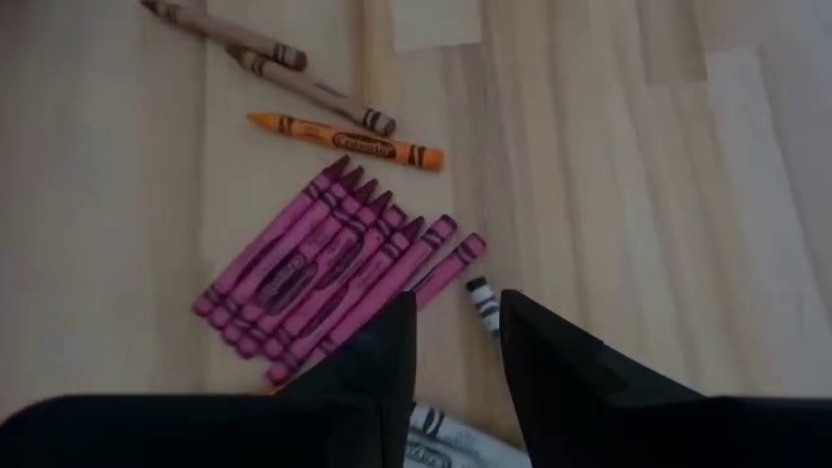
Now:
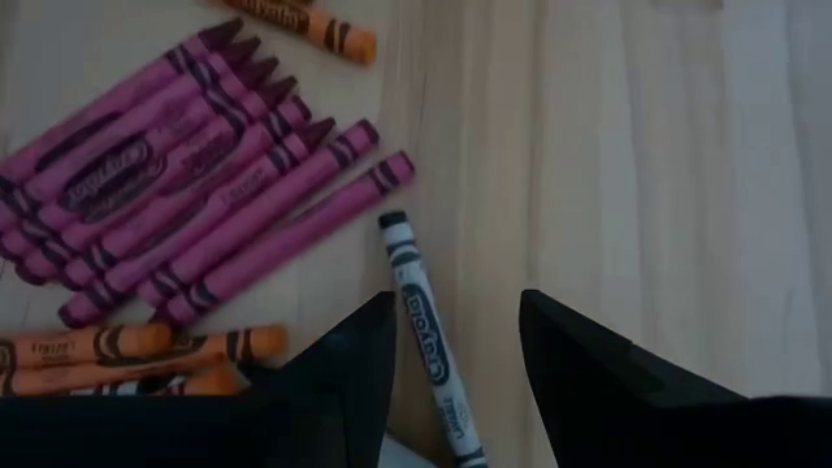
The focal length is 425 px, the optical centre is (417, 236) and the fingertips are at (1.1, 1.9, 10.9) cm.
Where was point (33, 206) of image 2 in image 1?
[238, 307]
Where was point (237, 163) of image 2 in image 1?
[363, 259]
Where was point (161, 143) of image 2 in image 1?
[311, 253]
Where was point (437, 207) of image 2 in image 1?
[507, 269]
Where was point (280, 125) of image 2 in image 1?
[387, 227]
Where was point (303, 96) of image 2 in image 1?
[398, 203]
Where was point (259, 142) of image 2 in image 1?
[375, 242]
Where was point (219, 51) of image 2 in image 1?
[337, 182]
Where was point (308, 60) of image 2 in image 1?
[398, 176]
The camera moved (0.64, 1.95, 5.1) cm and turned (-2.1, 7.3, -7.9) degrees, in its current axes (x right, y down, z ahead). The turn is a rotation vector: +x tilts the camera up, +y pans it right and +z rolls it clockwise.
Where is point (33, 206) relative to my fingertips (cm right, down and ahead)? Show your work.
In image 1: (238, 307)
Lens distortion: small
Without the rotation = (238, 307) rotated by (2.1, -7.3, 7.9) degrees = (164, 265)
Disparity in x = 164 - 33 = 131 px
Pixels from centre = 164 - 417 = -253 px
Depth = (focal length · move right - pixels from centre · move ahead) / disparity = (425 · 0.64 - (-253) · 5.1) / 131 = (272 - (-1290.3)) / 131 = 1562.3 / 131 = 11.9 cm
Right of the camera ≈ -10.9 cm
Down from the camera ≈ -0.9 cm
Offset = (right, down, depth) - fingertips = (-10.9, -0.9, 11.9) - (1.1, 1.9, 10.9) = (-12.0, -2.8, 1.0) cm
Between the fingers? no
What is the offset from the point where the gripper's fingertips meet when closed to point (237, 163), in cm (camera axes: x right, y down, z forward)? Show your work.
In image 1: (363, 259)
Lens distortion: small
Without the rotation = (363, 259) rotated by (2.1, -7.3, 7.9) degrees = (305, 232)
Disparity in y = 232 - 163 = 69 px
Pixels from centre = 232 - 236 = -4 px
Depth = (focal length · move down - pixels from centre · move ahead) / disparity = (425 · 1.95 - (-4) · 5.1) / 69 = (828.75 - (-20.4)) / 69 = 849.15 / 69 = 12.3 cm
Right of the camera = (x - centre x) · depth / focal length = (237 - 417) · 12.3 / 425 = -5.2 cm
Down from the camera = (y - centre y) · depth / focal length = (163 - 236) · 12.3 / 425 = -2.1 cm
Offset = (right, down, depth) - fingertips = (-5.2, -2.1, 12.3) - (1.1, 1.9, 10.9) = (-6.3, -4.0, 1.4) cm
Between the fingers? no
